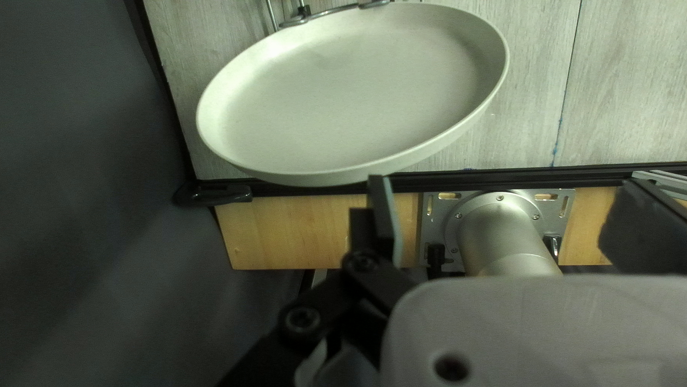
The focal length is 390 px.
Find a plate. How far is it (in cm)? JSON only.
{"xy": [358, 93], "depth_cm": 33.8}
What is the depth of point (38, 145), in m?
0.335
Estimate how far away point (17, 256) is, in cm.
30.8
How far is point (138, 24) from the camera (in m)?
0.460
